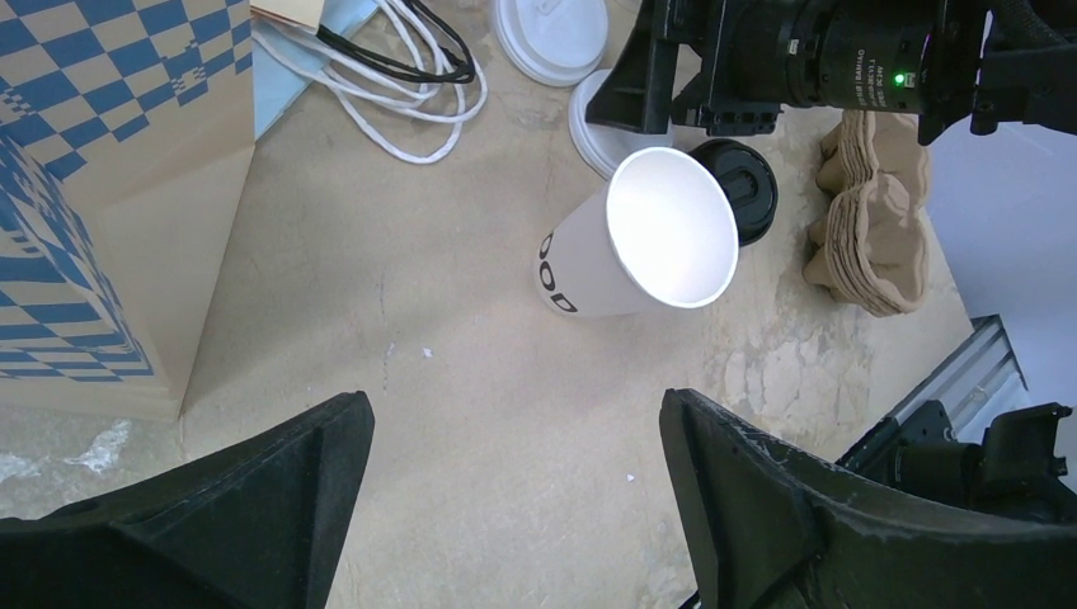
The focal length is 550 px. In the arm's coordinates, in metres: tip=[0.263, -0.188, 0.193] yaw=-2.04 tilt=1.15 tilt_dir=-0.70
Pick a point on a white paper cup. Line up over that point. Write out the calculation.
White paper cup: at (638, 254)
Spot straight below the gripper: (380, 427)
Error right in the image ≈ 0.102 m
Error up in the image ≈ 0.086 m
Image right, in the arm's axes = (cos(yaw), sin(yaw)) = (cos(-2.04), sin(-2.04)) = (-0.452, -0.892)
Image up, in the arm's axes = (-sin(yaw), cos(yaw)) = (0.892, -0.452)
Move = error right × image right + error up × image up = 0.102 × (-0.452, -0.892) + 0.086 × (0.892, -0.452) = (0.031, -0.130) m
Goal = tip + move = (0.263, -0.188) + (0.031, -0.130) = (0.294, -0.318) m
Distance to move = √(0.031² + (-0.130)²) = 0.134 m
Lined up before moving (within 0.02 m)? 0.134 ≥ 0.02, so no
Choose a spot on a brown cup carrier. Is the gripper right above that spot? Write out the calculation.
Brown cup carrier: at (854, 235)
Spot straight below the gripper: (380, 427)
Error right in the image ≈ 0.354 m
Error up in the image ≈ 0.162 m
Image right, in the arm's axes = (cos(yaw), sin(yaw)) = (cos(-2.04), sin(-2.04)) = (-0.452, -0.892)
Image up, in the arm's axes = (-sin(yaw), cos(yaw)) = (0.892, -0.452)
Move = error right × image right + error up × image up = 0.354 × (-0.452, -0.892) + 0.162 × (0.892, -0.452) = (-0.016, -0.389) m
Goal = tip + move = (0.263, -0.188) + (-0.016, -0.389) = (0.247, -0.577) m
Distance to move = √((-0.016)² + (-0.389)²) = 0.389 m
Lined up (within 0.02 m)? 0.389 ≥ 0.02, so no
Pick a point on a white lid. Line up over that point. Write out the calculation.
White lid: at (551, 31)
Spot straight below the gripper: (380, 427)
Error right in the image ≈ 0.087 m
Error up in the image ≈ 0.273 m
Image right, in the arm's axes = (cos(yaw), sin(yaw)) = (cos(-2.04), sin(-2.04)) = (-0.452, -0.892)
Image up, in the arm's axes = (-sin(yaw), cos(yaw)) = (0.892, -0.452)
Move = error right × image right + error up × image up = 0.087 × (-0.452, -0.892) + 0.273 × (0.892, -0.452) = (0.204, -0.201) m
Goal = tip + move = (0.263, -0.188) + (0.204, -0.201) = (0.467, -0.389) m
Distance to move = √(0.204² + (-0.201)²) = 0.286 m
Lined up before moving (within 0.02 m)? 0.286 ≥ 0.02, so no
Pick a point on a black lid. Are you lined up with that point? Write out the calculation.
Black lid: at (734, 164)
Spot straight below the gripper: (380, 427)
Error right in the image ≈ 0.240 m
Error up in the image ≈ 0.203 m
Image right, in the arm's axes = (cos(yaw), sin(yaw)) = (cos(-2.04), sin(-2.04)) = (-0.452, -0.892)
Image up, in the arm's axes = (-sin(yaw), cos(yaw)) = (0.892, -0.452)
Move = error right × image right + error up × image up = 0.240 × (-0.452, -0.892) + 0.203 × (0.892, -0.452) = (0.073, -0.306) m
Goal = tip + move = (0.263, -0.188) + (0.073, -0.306) = (0.336, -0.494) m
Distance to move = √(0.073² + (-0.306)²) = 0.315 m
Lined up (within 0.02 m)? 0.315 ≥ 0.02, so no
